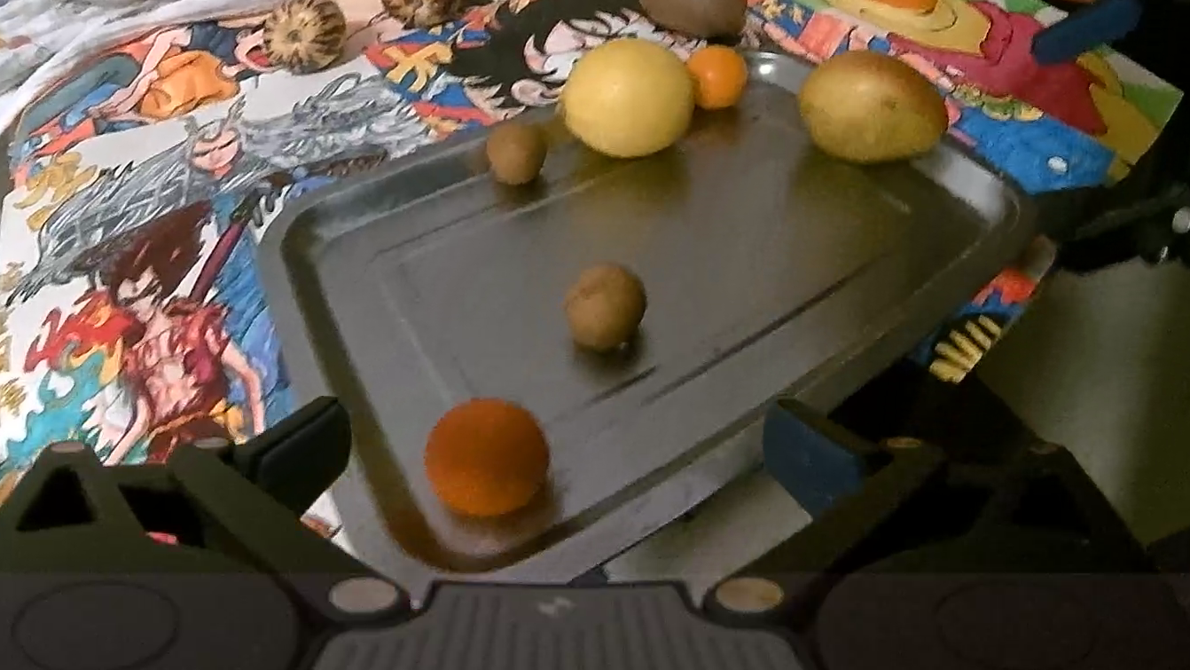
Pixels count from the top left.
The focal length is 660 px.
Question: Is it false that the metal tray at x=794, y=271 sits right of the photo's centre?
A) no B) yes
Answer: A)

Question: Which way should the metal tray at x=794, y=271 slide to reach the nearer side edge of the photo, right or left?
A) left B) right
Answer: B)

